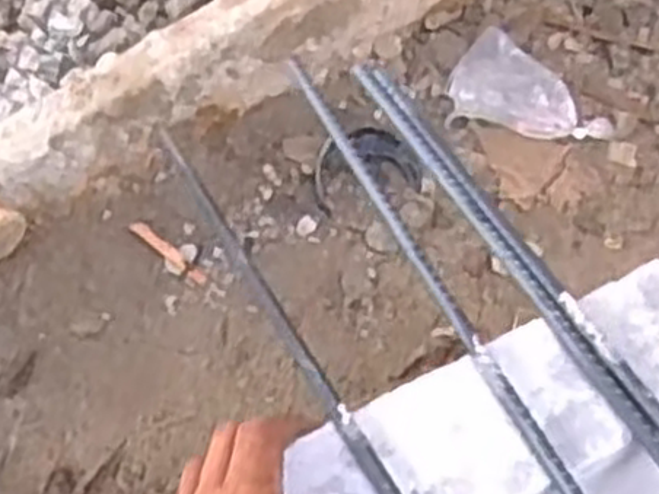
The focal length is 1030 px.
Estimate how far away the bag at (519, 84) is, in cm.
83.8
